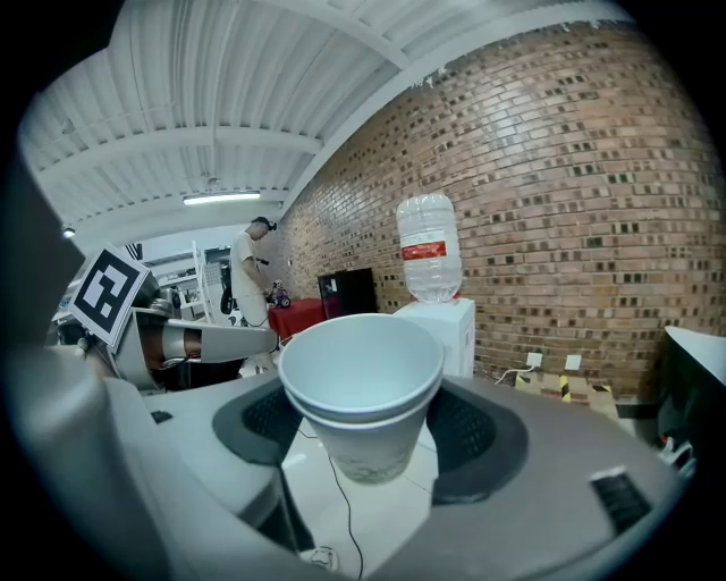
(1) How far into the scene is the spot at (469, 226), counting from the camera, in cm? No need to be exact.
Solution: 88 centimetres
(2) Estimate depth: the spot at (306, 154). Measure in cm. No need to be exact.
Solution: 202 centimetres
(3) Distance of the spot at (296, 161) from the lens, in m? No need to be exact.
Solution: 2.16 metres
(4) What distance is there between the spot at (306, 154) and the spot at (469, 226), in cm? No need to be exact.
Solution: 241 centimetres
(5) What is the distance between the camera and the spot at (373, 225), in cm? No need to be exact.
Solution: 144 centimetres
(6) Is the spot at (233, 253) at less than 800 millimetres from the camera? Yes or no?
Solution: no
